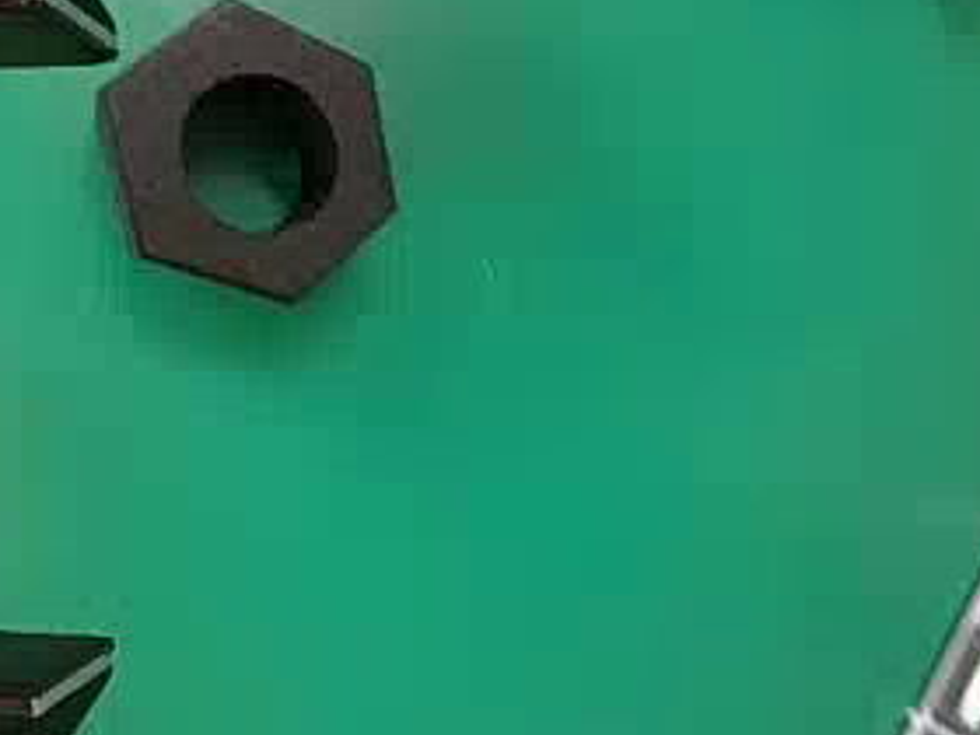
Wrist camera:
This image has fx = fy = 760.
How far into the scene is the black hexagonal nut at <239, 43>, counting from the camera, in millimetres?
Approx. 240 millimetres
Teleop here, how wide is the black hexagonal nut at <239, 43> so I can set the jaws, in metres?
Approx. 0.10 metres
